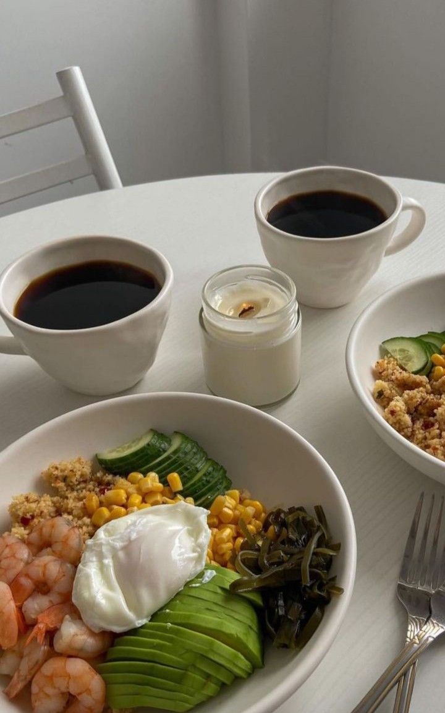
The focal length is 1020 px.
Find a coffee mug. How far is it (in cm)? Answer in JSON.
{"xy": [334, 255], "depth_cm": 67.6}
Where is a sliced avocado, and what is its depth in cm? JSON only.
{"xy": [165, 656], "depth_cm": 50.4}
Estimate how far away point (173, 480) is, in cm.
58.9
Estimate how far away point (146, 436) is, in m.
0.610
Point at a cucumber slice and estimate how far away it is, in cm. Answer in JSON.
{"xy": [134, 452], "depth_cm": 60.0}
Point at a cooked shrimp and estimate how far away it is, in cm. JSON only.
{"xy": [42, 585], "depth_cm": 53.7}
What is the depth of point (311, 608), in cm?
52.1
